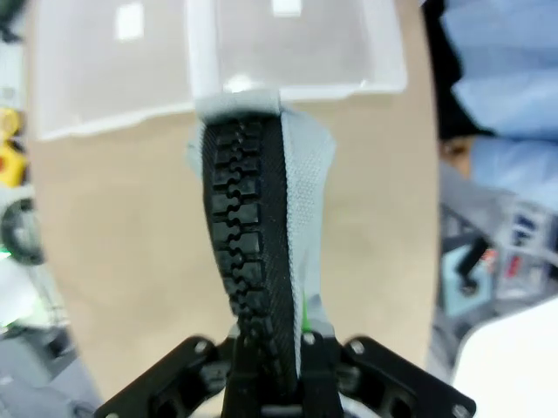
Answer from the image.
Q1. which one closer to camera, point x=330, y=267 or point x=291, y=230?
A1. point x=291, y=230

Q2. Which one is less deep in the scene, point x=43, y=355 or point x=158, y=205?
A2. point x=158, y=205

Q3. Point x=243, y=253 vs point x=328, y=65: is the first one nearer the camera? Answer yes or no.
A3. yes

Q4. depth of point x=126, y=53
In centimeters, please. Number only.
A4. 34.5

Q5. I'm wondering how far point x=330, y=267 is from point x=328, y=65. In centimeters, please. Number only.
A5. 26.0

